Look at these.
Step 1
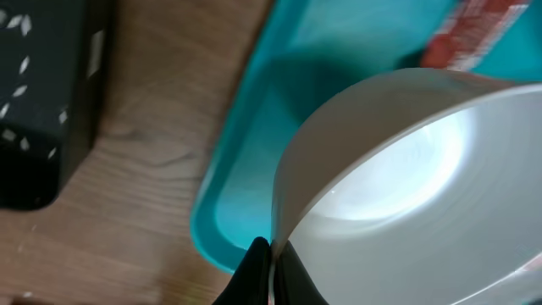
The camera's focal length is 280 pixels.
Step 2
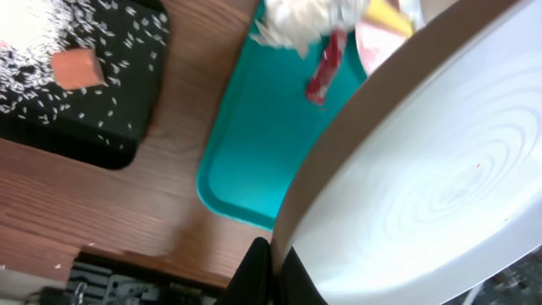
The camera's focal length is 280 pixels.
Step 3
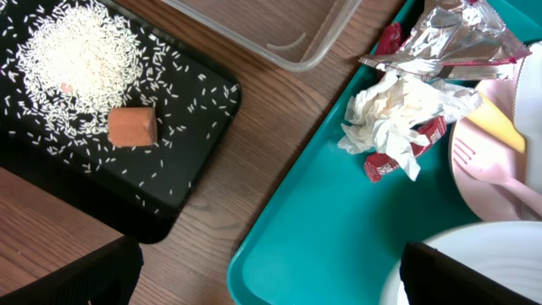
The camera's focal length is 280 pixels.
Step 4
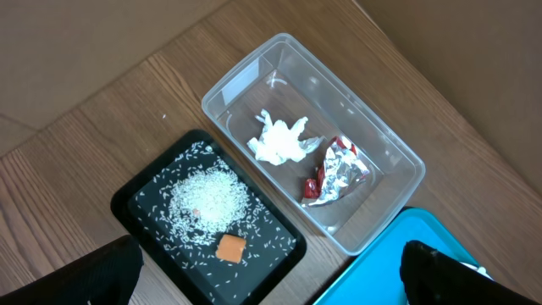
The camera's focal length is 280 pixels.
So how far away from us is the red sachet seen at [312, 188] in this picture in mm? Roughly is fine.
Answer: 444 millimeters
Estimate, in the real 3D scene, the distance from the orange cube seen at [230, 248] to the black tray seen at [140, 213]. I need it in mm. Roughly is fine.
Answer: 160 millimeters
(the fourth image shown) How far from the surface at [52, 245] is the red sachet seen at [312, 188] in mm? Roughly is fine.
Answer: 420 millimeters
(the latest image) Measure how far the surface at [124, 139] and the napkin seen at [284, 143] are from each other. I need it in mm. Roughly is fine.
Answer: 273 millimeters
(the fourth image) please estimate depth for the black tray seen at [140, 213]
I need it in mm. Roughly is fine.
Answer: 448 millimeters
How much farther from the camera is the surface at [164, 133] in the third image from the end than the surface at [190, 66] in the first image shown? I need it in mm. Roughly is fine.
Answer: 176 millimeters
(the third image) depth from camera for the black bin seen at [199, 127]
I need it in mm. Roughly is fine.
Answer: 280 millimeters
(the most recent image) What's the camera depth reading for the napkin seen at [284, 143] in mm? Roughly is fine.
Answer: 458 millimeters
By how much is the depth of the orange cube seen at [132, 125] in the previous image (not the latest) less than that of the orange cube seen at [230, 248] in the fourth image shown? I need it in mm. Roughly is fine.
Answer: 172 millimeters
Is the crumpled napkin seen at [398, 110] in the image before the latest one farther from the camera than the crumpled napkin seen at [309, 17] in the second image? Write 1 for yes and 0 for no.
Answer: 0
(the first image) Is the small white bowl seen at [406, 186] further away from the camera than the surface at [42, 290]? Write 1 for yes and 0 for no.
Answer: 0
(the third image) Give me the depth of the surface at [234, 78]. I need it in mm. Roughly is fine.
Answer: 271 millimeters
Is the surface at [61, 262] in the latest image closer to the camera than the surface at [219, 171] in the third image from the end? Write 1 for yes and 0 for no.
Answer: 0
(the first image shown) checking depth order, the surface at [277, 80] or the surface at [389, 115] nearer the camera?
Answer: the surface at [389, 115]
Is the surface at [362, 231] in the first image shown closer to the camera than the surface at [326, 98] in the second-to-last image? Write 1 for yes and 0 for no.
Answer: 1
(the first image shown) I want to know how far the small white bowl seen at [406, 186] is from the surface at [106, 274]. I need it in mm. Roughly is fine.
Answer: 245 millimeters
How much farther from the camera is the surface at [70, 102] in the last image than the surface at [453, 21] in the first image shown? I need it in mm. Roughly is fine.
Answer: 308 millimeters
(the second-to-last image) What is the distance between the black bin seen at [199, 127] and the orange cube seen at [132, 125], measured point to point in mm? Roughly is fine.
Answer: 62 millimeters
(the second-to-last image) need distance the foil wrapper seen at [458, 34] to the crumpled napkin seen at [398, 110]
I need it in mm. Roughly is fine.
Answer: 86 millimeters
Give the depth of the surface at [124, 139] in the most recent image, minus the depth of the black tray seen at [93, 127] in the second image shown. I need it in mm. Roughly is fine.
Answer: 148 millimeters
